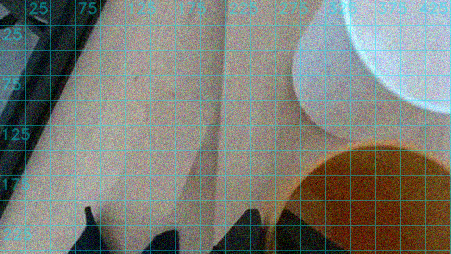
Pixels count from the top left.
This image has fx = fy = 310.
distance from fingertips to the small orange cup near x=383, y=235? 79mm, roughly.
